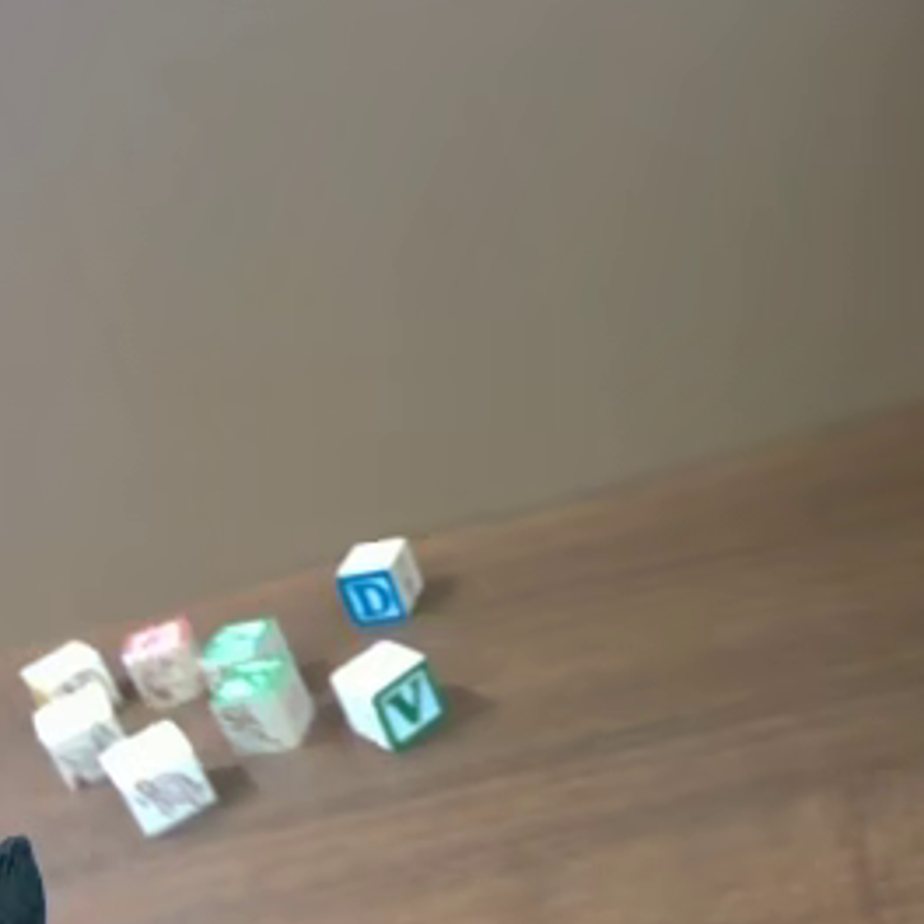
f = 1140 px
In the real world, how wide is the pale cube at (155, 768)? Answer in a sentence.
I'd say 3.1 centimetres.

From where this photo was taken, how far away is the pale cube at (155, 768)? Tell me briefly.
About 44.1 centimetres.

